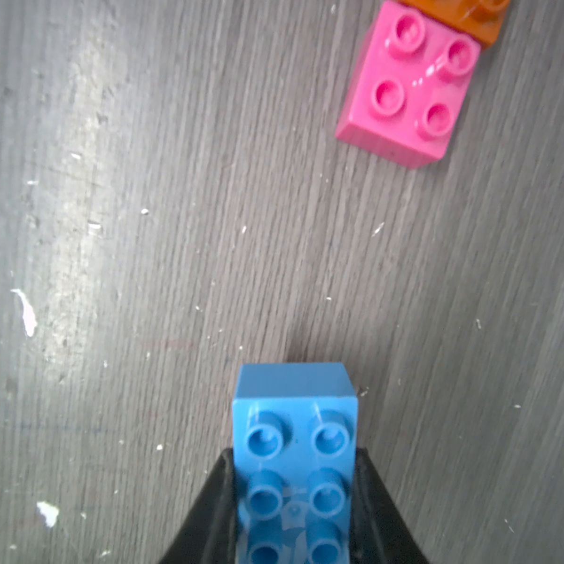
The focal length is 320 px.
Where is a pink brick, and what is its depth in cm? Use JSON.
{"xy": [407, 82], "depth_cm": 9.2}
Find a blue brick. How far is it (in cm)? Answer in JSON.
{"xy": [294, 385], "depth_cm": 7.9}
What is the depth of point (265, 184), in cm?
11.0
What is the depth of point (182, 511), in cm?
12.8
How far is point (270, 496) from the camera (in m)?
0.076
